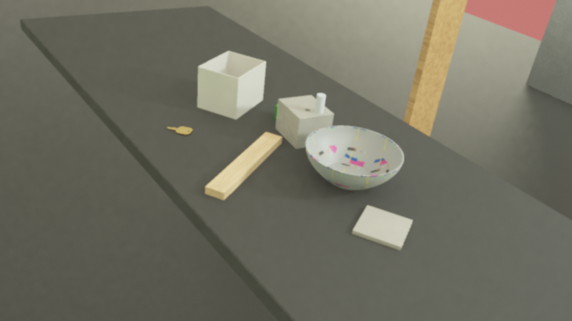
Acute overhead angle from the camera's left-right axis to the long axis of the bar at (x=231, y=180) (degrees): 66
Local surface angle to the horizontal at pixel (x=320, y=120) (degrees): 90
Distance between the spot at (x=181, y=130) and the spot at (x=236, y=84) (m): 0.140
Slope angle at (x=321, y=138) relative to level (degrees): 63
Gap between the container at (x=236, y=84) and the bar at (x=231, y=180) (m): 0.091
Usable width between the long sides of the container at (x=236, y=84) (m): 0.087
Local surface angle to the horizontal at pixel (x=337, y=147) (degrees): 48
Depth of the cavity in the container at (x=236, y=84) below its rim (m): 0.086
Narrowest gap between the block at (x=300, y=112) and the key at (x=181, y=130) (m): 0.163
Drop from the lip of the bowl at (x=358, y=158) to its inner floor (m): 0.053
